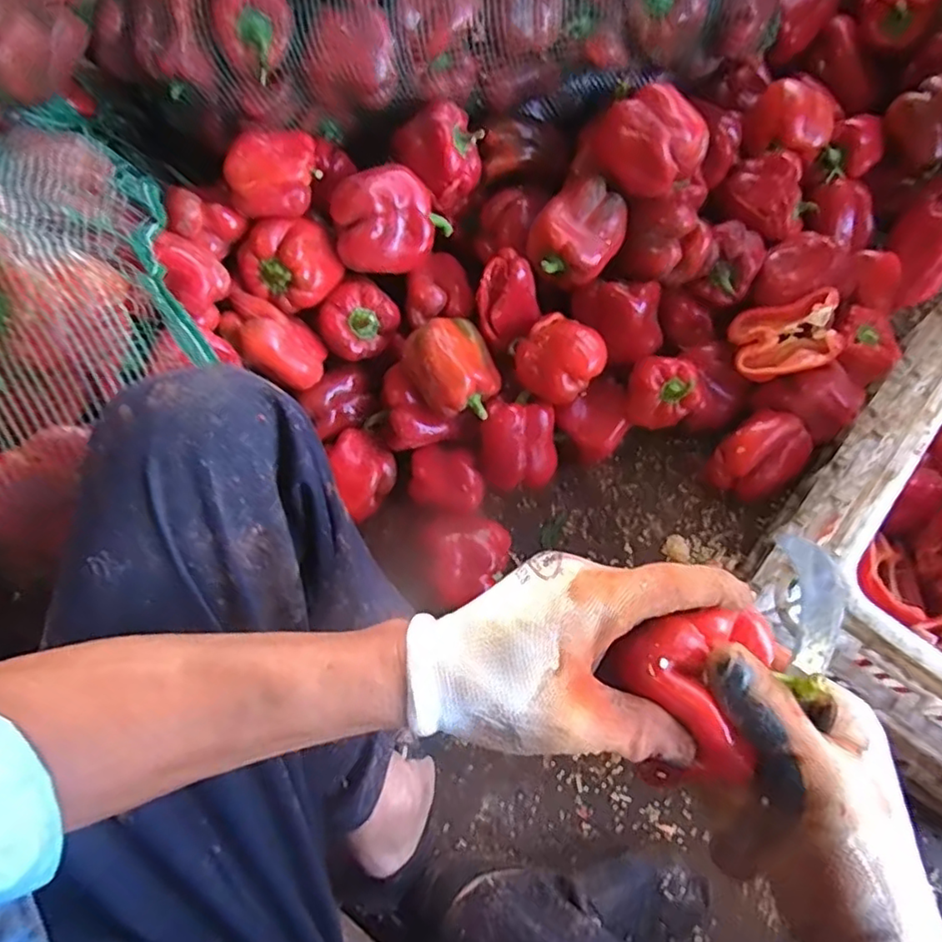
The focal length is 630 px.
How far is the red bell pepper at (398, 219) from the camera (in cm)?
69.3
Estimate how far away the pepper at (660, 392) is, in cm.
70.3
